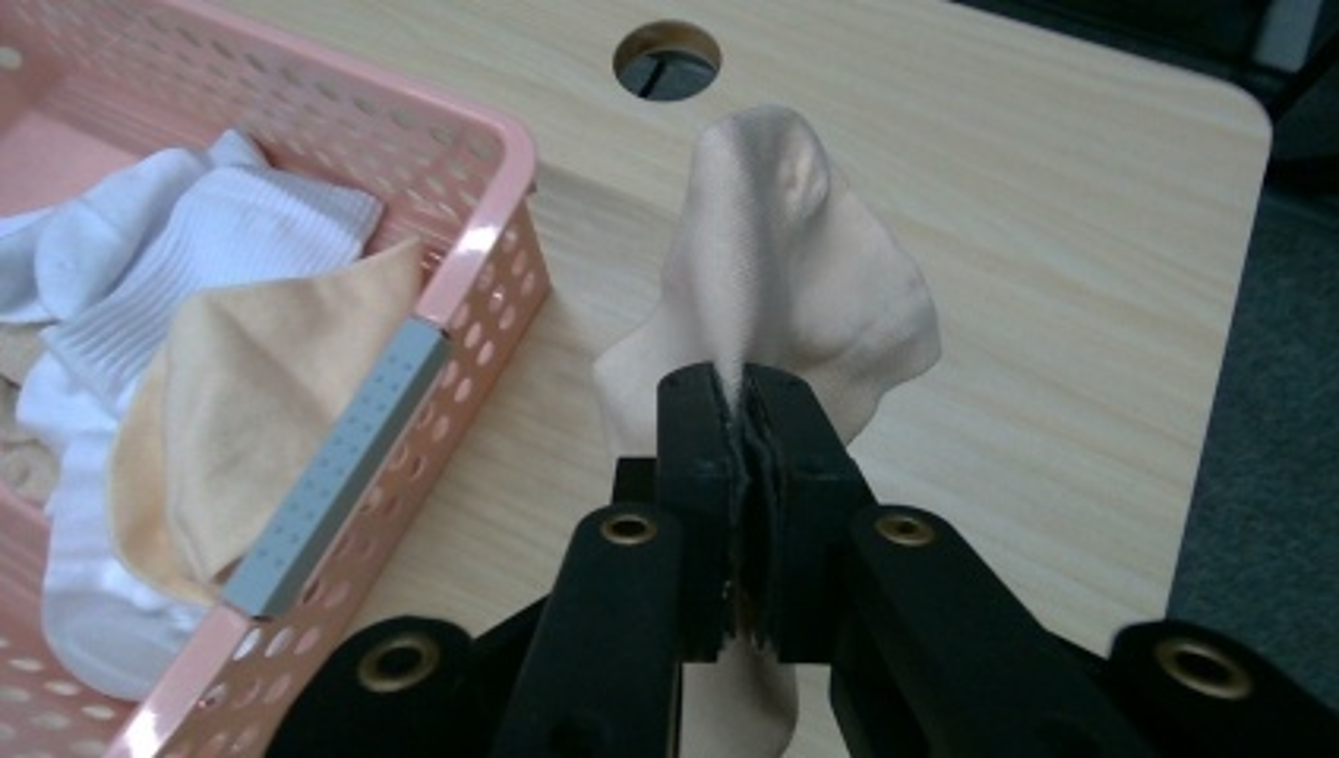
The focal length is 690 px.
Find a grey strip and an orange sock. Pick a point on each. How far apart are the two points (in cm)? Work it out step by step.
Grey strip: pixel (339, 459), depth ≈ 16.3 cm
Orange sock: pixel (238, 427), depth ≈ 19.7 cm
Difference across the image ≈ 4.6 cm
Depth difference = 19.7 − 16.3 = 3.4 cm
Distance = √(difference across the image² + depth difference²) = √(4.6² + 3.4²) = 5.7 cm
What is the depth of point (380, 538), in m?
0.22
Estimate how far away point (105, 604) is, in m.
0.22
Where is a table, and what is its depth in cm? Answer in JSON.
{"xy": [1072, 251], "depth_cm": 26.9}
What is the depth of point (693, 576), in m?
0.08
